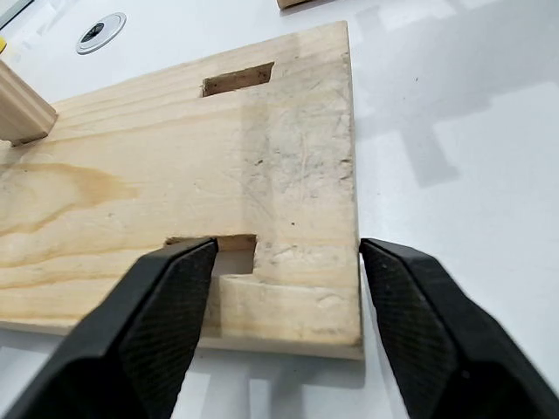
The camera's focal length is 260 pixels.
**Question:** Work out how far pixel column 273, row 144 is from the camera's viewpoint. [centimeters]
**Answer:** 11.3 cm

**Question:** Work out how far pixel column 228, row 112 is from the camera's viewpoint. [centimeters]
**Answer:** 12.8 cm

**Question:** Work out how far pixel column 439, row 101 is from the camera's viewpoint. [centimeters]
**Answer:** 12.6 cm

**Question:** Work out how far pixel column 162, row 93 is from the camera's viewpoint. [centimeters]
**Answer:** 14.9 cm

